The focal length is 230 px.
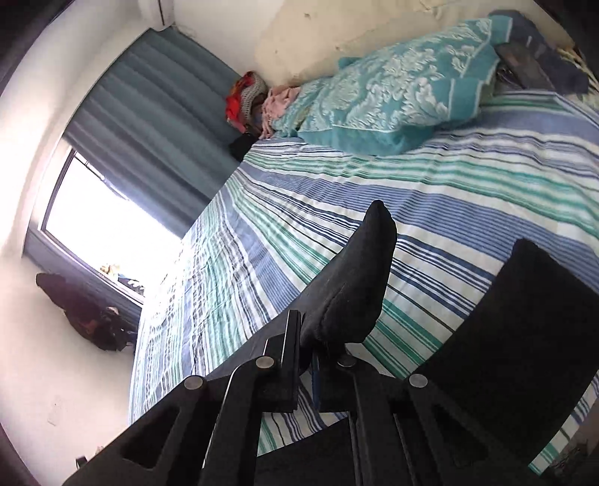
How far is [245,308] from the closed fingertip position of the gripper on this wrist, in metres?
0.335

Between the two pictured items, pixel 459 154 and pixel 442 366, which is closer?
pixel 442 366

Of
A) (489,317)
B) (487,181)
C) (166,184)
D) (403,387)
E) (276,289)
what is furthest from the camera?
(166,184)

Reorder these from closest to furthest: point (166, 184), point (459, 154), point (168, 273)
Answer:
point (459, 154) < point (168, 273) < point (166, 184)

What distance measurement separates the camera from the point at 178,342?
0.588 m

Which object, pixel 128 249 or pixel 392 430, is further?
pixel 128 249

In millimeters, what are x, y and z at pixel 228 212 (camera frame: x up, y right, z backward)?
(201, -334, -973)

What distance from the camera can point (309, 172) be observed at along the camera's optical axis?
1.910 ft

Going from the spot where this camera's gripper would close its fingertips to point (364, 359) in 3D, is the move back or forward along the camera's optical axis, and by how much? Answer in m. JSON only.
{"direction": "forward", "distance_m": 0.075}

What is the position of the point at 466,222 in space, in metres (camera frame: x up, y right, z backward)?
(0.036, 0.169, -0.195)

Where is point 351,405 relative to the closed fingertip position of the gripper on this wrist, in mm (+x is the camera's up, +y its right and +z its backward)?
(-13, 15, 64)

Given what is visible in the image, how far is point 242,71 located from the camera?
5.506ft

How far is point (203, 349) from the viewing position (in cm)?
46.2

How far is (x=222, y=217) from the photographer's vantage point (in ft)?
3.415

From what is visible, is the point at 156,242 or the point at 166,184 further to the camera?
the point at 156,242

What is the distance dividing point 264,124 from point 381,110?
1.216 metres

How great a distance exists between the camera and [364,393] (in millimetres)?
63

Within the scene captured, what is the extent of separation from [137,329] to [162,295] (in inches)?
60.98

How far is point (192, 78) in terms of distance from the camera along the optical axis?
1.620 meters

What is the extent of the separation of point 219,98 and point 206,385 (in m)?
2.605

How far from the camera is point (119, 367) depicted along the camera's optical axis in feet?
5.750

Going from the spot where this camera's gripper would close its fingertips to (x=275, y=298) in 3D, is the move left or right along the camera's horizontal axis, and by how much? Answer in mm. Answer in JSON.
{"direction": "left", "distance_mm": 50}

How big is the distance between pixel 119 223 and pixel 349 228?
133.51 inches

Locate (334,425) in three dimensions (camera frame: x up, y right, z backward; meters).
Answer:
(-0.155, 0.029, -0.170)

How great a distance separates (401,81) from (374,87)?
79 millimetres

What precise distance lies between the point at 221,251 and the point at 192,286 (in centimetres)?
18.5

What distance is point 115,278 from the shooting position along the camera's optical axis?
2.390 m
